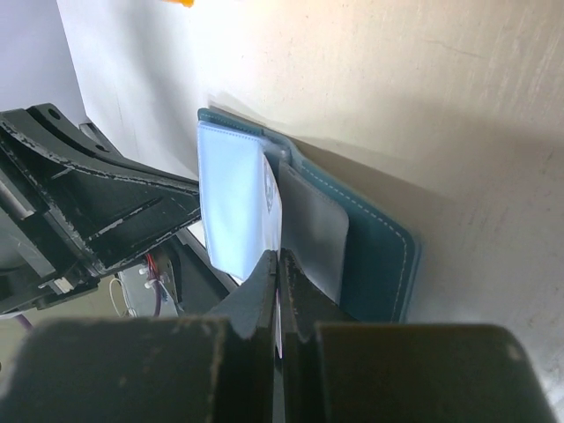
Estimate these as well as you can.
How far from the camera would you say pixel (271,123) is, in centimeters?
about 15.9 cm
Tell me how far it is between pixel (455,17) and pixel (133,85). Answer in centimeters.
about 28.9 cm
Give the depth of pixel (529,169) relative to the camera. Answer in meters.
about 0.083 m
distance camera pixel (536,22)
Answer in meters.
about 0.073 m
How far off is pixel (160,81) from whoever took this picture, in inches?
about 9.9 in
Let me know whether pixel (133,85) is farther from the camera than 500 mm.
no
